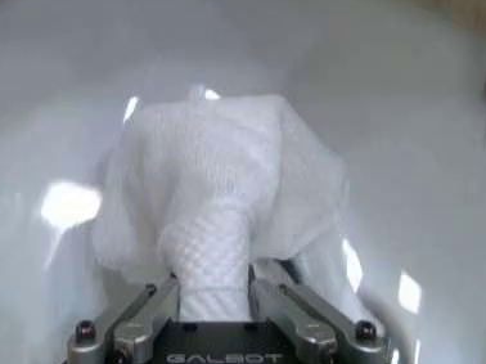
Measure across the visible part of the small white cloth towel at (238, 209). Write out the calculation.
Actual size ≈ 12.3 cm
Endpoints: (100, 209), (340, 209)
Size in pixels = 340 - 100 = 240 px
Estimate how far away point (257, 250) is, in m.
0.188
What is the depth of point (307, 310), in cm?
14.2
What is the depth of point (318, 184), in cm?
21.0
